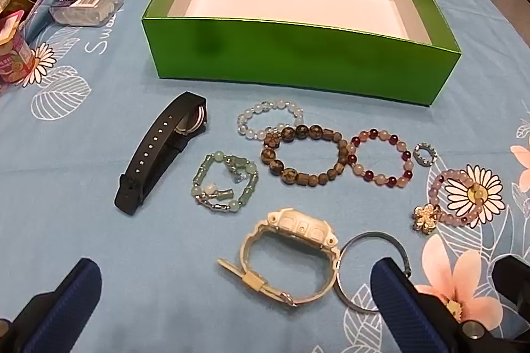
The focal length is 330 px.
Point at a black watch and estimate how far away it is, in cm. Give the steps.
Position in the image: (182, 120)
Opposite edges: (114, 202), (202, 97)
Size in the image = sqrt((202 - 114)^2 + (202 - 97)^2) = 137 px
Real size ≈ 10.9 cm
Depth = focal length * real size / size in the image = 330 * 10.9 / 137 = 26.3 cm
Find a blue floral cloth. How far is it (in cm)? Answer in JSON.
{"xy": [176, 337], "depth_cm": 19.5}
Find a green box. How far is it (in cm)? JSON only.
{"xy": [206, 24], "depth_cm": 24.2}
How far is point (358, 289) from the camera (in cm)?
20.6
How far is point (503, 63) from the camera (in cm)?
32.0
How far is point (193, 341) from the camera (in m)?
0.194
